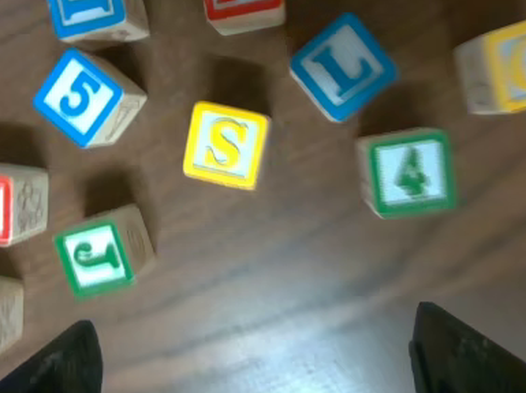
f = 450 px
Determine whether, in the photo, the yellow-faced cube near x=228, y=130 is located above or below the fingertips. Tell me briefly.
The yellow-faced cube near x=228, y=130 appears above the fingertips in the photo.
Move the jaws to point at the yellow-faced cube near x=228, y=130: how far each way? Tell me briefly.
0.3 inches left and 0.8 inches up, then it's aligned.
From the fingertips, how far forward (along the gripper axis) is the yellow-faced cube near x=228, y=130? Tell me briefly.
About 3.9 inches along the axis.
